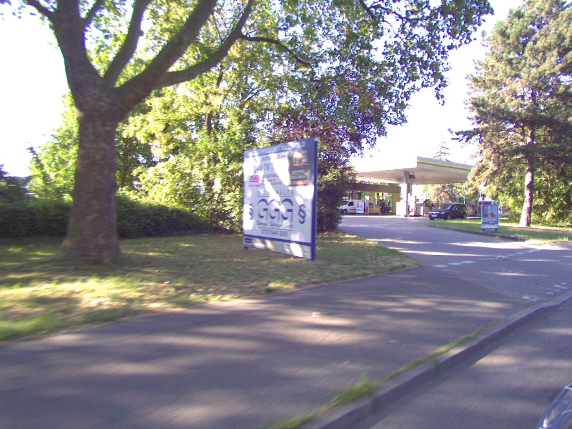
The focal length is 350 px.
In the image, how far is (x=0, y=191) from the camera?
13.6 m

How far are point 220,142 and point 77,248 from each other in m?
11.1

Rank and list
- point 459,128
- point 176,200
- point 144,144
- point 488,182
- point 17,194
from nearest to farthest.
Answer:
point 17,194, point 176,200, point 144,144, point 459,128, point 488,182

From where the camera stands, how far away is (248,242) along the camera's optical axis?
35.0ft

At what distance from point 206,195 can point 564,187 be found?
26023 mm

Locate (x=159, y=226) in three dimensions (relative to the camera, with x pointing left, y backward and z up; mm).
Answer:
(5157, -14530, -450)

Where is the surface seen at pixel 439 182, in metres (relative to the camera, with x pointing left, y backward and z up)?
(-25.54, -58.72, 5.10)

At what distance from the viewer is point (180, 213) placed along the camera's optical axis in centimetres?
1533

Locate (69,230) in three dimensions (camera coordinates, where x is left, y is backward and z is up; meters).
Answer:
(4.60, -7.60, -0.32)

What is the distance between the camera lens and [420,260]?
956cm

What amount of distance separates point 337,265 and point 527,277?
4.20 meters

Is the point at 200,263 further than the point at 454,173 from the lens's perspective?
No

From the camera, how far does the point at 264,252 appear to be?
9940mm

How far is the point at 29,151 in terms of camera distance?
46.6 feet

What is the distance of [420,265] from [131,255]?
7.21 meters

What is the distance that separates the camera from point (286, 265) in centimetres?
812

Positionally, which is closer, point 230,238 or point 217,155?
point 230,238

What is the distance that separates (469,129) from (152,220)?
20475 mm

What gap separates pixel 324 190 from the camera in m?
17.0

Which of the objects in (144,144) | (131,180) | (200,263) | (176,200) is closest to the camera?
(200,263)

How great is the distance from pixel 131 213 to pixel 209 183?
5.01 m

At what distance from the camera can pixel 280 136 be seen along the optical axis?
16044 mm

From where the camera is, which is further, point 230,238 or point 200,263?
point 230,238
